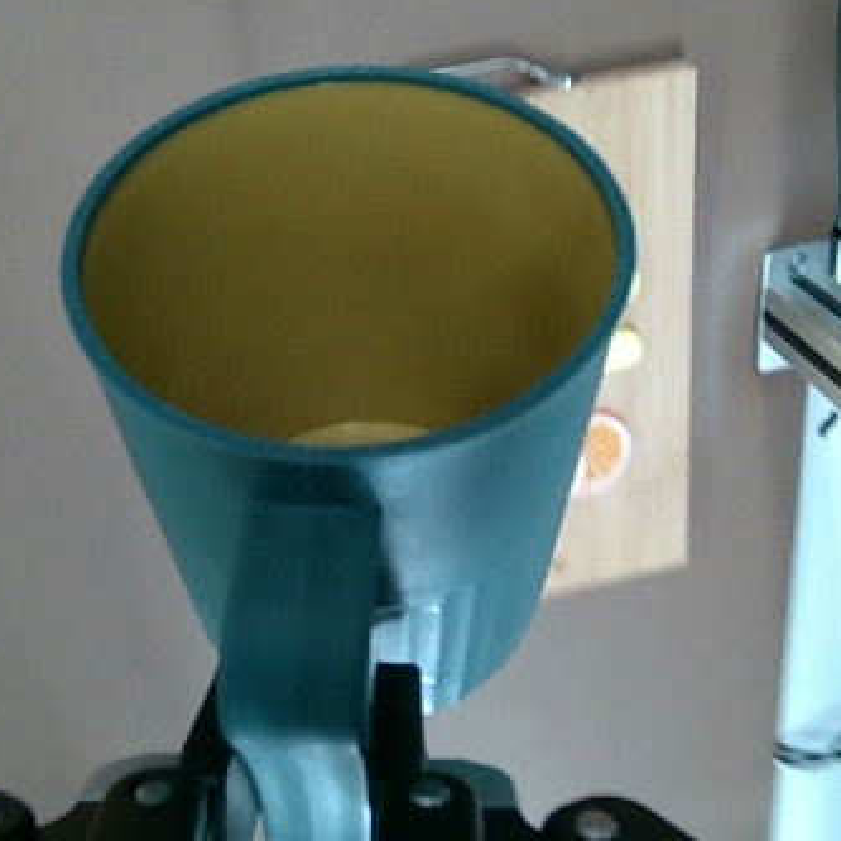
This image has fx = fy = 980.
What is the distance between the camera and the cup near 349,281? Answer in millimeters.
approximately 197 millimeters
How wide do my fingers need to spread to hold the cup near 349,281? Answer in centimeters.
approximately 7.1 centimeters
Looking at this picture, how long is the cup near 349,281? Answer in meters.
approximately 0.114 meters
